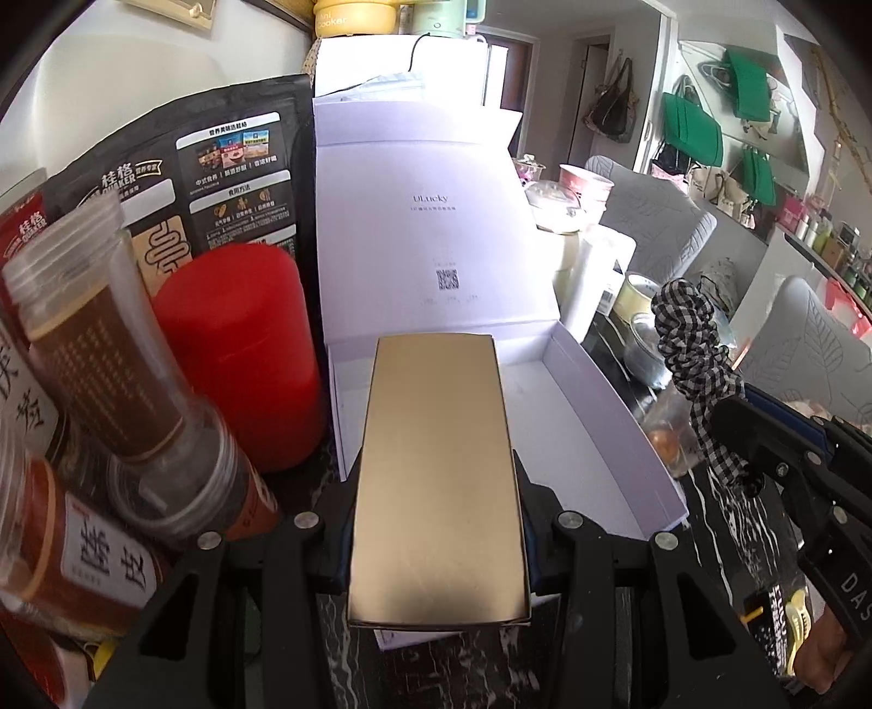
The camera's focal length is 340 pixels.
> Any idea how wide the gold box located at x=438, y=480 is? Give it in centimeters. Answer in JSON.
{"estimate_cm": 4.3}
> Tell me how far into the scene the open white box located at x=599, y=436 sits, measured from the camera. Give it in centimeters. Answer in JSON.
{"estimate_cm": 27.1}
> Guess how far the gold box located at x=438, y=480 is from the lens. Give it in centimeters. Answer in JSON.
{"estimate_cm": 8.8}
